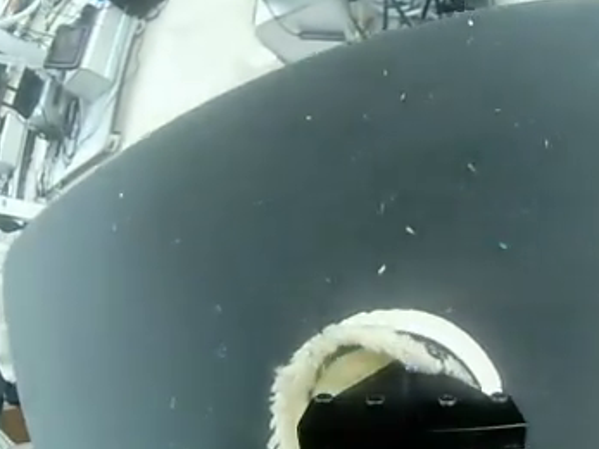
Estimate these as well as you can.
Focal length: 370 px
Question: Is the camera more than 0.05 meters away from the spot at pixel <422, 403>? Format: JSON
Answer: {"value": true}

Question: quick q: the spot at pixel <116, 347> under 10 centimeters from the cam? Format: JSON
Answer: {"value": false}

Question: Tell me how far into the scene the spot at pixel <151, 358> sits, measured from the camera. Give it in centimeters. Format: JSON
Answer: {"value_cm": 19.9}

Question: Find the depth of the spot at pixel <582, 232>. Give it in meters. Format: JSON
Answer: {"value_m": 0.104}

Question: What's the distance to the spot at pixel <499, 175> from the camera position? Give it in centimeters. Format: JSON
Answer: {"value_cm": 12.3}

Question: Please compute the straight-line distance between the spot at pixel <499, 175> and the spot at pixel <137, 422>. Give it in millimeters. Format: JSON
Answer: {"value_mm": 257}

